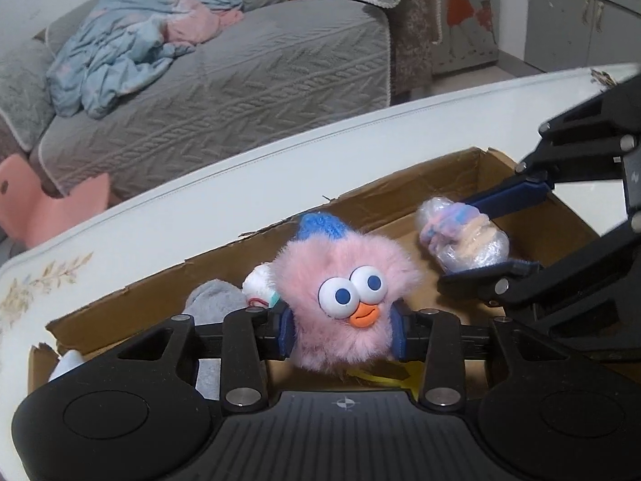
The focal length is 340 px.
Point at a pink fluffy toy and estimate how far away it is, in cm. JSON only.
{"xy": [339, 279], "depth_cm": 12.6}
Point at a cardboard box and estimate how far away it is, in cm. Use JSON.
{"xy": [548, 231], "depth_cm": 16.9}
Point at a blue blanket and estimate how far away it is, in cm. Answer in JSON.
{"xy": [118, 51], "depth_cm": 75.7}
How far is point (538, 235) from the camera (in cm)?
17.7
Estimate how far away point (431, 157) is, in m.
0.28
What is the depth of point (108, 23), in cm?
79.2
